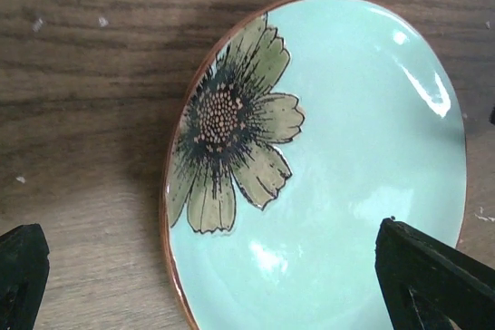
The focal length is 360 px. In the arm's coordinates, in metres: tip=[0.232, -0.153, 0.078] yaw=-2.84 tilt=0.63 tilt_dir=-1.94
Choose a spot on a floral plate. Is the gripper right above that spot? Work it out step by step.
Floral plate: pixel (320, 130)
Spot straight below the gripper: (160, 210)
Offset right in the image ~ 0.093 m
Offset up in the image ~ 0.031 m
Image right, in the arm's axes = (cos(yaw), sin(yaw)) = (cos(-2.84), sin(-2.84)) = (-0.955, -0.297)
Image up, in the arm's axes = (-sin(yaw), cos(yaw)) = (0.297, -0.955)
Move = offset right * image right + offset up * image up = 0.093 * (-0.955, -0.297) + 0.031 * (0.297, -0.955) = (-0.080, -0.057) m
Goal = tip + move = (0.232, -0.153) + (-0.080, -0.057) = (0.152, -0.210) m
Length of the move = sqrt((-0.080)**2 + (-0.057)**2) = 0.098 m
Lined up (within 0.02 m)? 0.098 >= 0.02, so no
